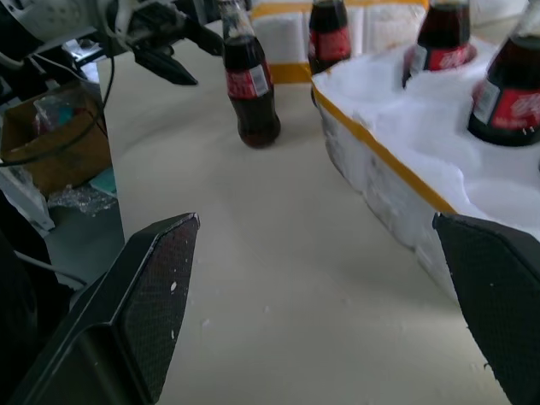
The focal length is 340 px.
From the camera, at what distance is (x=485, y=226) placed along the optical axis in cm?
8.0

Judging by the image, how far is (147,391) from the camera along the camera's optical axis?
0.210 ft

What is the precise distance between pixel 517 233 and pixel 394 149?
7.47 inches

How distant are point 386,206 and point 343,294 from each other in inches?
3.35

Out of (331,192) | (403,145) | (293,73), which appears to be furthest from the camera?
(293,73)

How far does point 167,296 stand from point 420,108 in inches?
11.22

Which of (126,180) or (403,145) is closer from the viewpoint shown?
(403,145)

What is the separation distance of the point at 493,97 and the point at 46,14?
17.76 inches

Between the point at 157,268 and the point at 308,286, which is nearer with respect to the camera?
the point at 157,268

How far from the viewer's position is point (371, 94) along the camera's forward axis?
34.6cm

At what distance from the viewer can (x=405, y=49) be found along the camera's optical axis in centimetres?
34.8

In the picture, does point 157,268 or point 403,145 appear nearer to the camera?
point 157,268

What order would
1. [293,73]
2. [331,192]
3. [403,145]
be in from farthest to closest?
[293,73] > [331,192] > [403,145]

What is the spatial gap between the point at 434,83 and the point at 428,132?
0.202 feet

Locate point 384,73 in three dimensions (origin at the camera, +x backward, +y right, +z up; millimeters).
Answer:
(-346, 118, 134)

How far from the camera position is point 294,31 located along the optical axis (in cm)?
46.6

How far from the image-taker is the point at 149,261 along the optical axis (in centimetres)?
6.7

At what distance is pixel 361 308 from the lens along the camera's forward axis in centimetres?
28.0

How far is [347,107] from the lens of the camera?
0.301m

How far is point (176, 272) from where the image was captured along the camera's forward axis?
0.081m

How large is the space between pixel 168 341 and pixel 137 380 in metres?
0.013

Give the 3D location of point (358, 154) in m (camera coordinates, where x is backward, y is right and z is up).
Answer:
(-0.304, 0.080, 0.044)

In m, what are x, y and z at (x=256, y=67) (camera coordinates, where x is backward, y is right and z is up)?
(-0.370, -0.015, 0.150)
